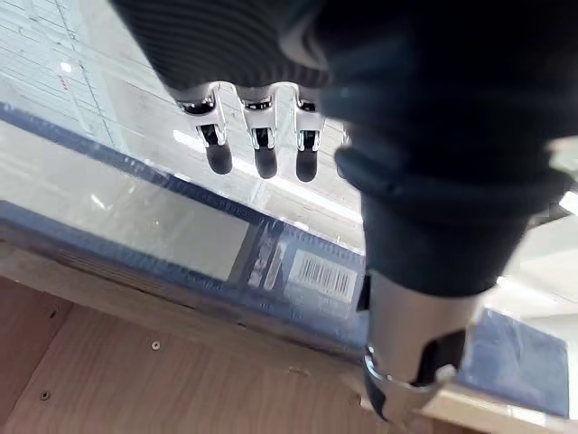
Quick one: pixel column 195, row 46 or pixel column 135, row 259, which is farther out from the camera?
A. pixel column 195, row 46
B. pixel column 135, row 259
B.
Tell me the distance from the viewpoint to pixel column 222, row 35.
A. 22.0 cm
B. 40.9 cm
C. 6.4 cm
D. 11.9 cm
C.
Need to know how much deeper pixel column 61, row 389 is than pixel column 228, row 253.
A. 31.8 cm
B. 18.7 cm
B.
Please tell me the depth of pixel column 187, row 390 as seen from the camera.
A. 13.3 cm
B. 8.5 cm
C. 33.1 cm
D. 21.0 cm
C.
